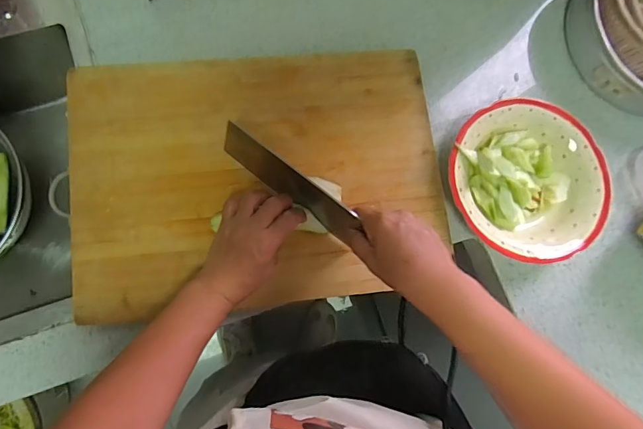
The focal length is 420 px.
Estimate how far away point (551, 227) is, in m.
0.513
